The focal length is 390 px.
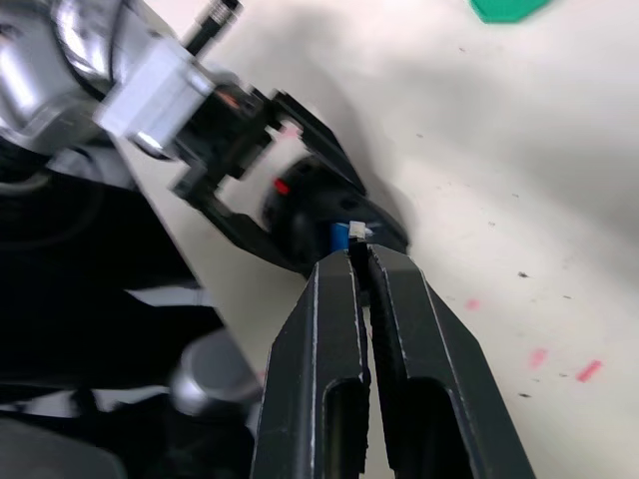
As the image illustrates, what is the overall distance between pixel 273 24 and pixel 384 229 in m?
0.222

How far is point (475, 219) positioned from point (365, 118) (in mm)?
98

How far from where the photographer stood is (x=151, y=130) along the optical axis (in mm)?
160

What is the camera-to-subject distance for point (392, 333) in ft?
0.214

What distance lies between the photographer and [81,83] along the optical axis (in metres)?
0.223

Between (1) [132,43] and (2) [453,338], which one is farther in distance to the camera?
(1) [132,43]

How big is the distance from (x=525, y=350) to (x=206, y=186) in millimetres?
180

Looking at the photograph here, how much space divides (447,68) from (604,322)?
15.9 centimetres

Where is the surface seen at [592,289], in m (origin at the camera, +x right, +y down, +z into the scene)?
(0.120, 0.024, 0.167)

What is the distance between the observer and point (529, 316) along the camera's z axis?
17.6 centimetres

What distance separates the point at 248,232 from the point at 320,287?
0.491 feet

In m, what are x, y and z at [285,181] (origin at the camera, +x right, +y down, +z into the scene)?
(-0.019, -0.032, 0.231)

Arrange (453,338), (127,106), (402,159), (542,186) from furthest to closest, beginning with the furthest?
(402,159)
(542,186)
(127,106)
(453,338)

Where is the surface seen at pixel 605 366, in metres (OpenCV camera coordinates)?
(0.119, 0.054, 0.158)

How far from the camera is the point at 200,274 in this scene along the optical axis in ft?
0.931

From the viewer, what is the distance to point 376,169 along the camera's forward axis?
23.7cm

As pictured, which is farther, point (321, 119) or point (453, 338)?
point (321, 119)

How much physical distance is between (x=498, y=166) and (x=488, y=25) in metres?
0.091

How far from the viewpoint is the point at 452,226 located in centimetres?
20.4

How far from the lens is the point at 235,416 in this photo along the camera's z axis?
15.17 inches

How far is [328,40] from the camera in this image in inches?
11.20

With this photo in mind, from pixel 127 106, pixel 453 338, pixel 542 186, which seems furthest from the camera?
pixel 542 186
